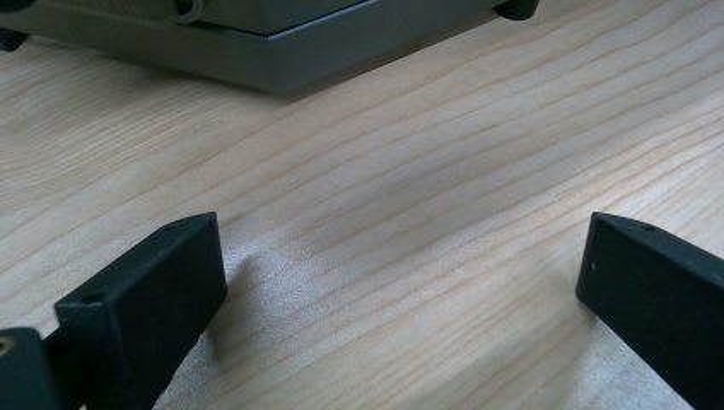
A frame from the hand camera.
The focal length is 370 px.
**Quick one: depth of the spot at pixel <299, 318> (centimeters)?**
About 12.7 cm.

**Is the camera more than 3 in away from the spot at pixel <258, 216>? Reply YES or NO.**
YES

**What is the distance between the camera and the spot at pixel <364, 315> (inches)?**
5.0 in or so.

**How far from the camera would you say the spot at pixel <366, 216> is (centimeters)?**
About 14.6 cm from the camera.

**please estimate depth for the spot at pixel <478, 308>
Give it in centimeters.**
It's roughly 12.7 cm from the lens.

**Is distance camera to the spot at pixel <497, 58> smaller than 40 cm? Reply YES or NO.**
YES

